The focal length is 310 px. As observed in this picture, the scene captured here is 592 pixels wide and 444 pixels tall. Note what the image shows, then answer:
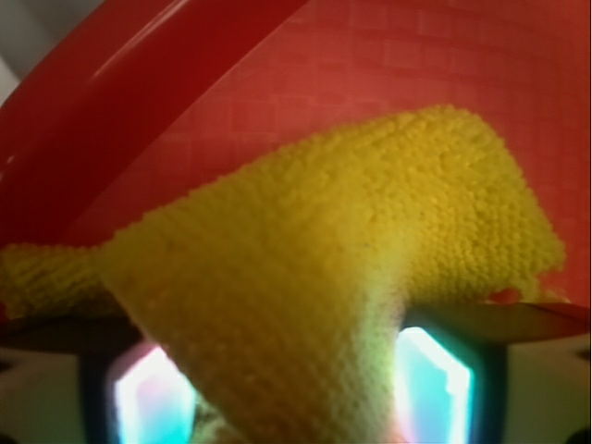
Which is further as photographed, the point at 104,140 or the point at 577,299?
the point at 577,299

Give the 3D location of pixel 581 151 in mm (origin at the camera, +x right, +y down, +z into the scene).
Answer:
(91, -23, 82)

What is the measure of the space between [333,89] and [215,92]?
0.03 meters

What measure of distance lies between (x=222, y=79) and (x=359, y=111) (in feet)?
0.11

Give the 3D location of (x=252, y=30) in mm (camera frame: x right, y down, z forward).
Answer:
(-6, -42, 64)

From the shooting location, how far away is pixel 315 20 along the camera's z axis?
2.70 inches

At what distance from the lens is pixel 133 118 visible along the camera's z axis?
0.06 m

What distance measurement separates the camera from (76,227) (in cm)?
6.5

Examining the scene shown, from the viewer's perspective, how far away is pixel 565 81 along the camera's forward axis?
7.9 centimetres

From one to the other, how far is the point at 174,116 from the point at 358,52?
1.79 inches

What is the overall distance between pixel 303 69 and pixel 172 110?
0.03 meters

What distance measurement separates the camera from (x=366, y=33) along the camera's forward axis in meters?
0.07

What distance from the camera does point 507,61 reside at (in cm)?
7.6

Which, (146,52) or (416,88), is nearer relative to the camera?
(146,52)

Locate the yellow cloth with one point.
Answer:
(351, 231)

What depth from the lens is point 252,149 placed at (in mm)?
69

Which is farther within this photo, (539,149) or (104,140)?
(539,149)

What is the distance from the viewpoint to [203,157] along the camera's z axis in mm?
67
